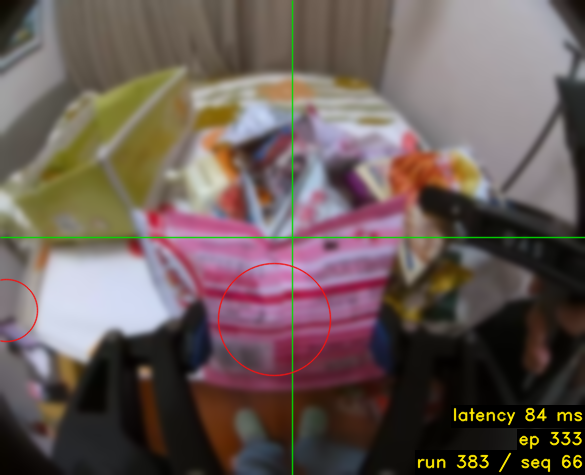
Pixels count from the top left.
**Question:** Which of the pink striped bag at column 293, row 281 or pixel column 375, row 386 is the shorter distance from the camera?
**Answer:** the pink striped bag at column 293, row 281

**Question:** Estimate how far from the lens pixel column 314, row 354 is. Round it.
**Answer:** roughly 8 cm

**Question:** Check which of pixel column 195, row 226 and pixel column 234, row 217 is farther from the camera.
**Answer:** pixel column 234, row 217

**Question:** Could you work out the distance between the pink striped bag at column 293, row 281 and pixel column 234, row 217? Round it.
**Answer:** roughly 10 cm

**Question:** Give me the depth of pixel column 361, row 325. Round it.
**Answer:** roughly 8 cm

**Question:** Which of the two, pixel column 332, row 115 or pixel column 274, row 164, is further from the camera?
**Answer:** pixel column 332, row 115

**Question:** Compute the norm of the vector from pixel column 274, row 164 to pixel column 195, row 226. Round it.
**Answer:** roughly 15 cm

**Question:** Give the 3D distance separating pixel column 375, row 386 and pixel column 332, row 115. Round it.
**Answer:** roughly 97 cm

